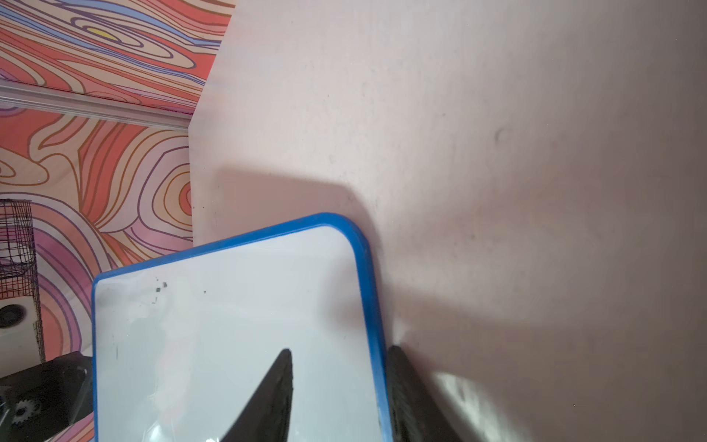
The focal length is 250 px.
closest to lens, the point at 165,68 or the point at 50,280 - The point at 165,68.
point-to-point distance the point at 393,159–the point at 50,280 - 0.78 meters.
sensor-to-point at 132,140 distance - 0.61 meters.
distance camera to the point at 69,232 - 0.54 meters.
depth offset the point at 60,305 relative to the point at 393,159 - 0.44 meters.
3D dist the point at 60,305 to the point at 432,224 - 0.80 meters.
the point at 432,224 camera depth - 0.08 meters.
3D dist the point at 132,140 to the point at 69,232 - 0.23 meters.
